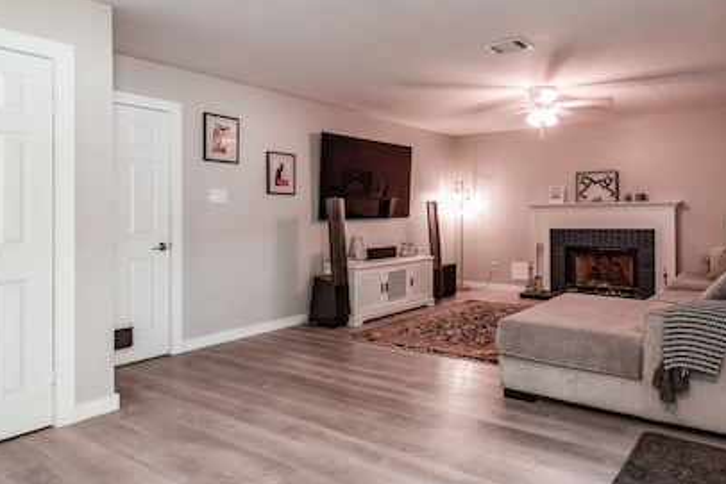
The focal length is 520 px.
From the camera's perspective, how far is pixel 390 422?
10.0 ft

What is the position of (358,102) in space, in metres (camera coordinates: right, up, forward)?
(-0.03, 1.57, 5.78)

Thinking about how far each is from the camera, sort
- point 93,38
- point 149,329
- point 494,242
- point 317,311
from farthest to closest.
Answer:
point 494,242 > point 317,311 > point 149,329 > point 93,38

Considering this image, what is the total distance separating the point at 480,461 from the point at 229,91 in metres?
3.93

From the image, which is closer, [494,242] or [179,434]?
[179,434]

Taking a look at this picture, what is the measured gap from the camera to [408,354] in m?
4.44

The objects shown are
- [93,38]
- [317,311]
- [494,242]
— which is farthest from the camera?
[494,242]

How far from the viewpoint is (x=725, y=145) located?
574 cm

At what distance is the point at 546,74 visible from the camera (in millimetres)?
4326

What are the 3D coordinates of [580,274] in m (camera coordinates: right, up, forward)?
(3.03, -0.44, 7.03)

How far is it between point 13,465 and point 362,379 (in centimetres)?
195

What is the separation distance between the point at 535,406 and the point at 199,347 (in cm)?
300

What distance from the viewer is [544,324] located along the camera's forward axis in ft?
10.4

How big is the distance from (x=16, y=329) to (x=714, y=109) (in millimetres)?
6981

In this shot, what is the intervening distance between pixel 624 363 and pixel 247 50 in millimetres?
3400

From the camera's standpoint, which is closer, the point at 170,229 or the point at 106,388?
the point at 106,388

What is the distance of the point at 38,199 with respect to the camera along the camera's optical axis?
3.13m

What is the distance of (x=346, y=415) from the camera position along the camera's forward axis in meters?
3.20

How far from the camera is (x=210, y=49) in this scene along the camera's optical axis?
4.04 meters

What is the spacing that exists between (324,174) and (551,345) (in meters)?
3.45

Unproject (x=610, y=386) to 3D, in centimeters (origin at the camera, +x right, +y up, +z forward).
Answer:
(142, -82, 292)

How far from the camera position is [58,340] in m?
3.25

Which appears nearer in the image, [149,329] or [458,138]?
[149,329]
